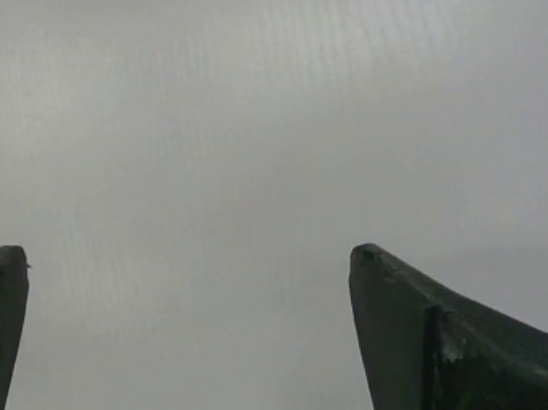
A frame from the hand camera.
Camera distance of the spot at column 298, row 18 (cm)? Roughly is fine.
27 cm
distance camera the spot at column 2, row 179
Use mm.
277 mm
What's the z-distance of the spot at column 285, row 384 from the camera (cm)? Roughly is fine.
26 cm
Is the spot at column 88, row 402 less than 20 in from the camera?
yes
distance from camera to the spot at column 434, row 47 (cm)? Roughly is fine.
27 cm
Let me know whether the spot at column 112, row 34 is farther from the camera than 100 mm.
yes
